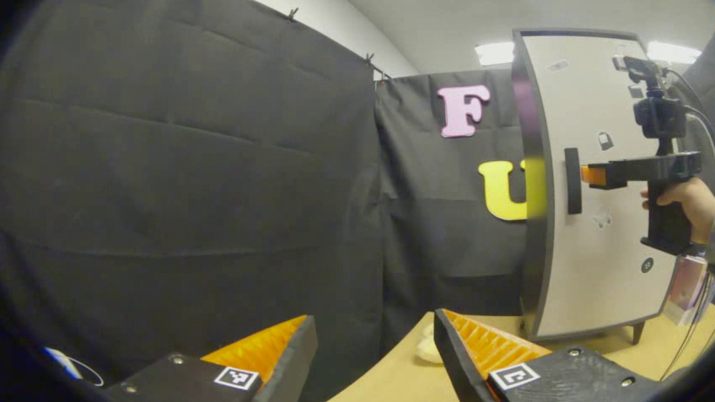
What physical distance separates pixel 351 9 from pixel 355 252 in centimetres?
287.1

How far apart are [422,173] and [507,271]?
0.746 metres

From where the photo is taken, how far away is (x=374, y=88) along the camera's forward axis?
1.714m

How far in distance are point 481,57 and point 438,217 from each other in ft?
10.823

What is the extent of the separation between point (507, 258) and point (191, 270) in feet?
4.171

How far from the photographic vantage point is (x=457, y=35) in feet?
9.230

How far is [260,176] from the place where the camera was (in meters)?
0.929

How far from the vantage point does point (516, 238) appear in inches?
43.70

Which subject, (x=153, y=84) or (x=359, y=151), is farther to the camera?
(x=359, y=151)

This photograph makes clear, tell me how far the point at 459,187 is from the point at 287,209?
86.9 centimetres

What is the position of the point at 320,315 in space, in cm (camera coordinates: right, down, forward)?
(-16.0, 55.7, 104.8)

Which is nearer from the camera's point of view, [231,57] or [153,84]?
[153,84]

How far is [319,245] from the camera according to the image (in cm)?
112.1

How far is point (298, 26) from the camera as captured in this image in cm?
114.0

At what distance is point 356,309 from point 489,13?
11.886 feet

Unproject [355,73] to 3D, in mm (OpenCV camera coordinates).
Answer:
(-23, -918, 1543)

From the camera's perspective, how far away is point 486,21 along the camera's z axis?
2359mm

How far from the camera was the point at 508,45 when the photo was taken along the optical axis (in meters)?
2.726

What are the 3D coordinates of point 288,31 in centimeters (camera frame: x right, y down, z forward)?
(-37.2, -96.7, 108.8)

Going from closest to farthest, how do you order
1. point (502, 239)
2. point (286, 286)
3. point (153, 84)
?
point (153, 84) → point (286, 286) → point (502, 239)

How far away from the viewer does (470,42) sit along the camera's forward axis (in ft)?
9.585

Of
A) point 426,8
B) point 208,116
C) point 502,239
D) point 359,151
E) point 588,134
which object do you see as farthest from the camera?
point 426,8

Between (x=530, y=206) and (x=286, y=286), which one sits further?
(x=286, y=286)
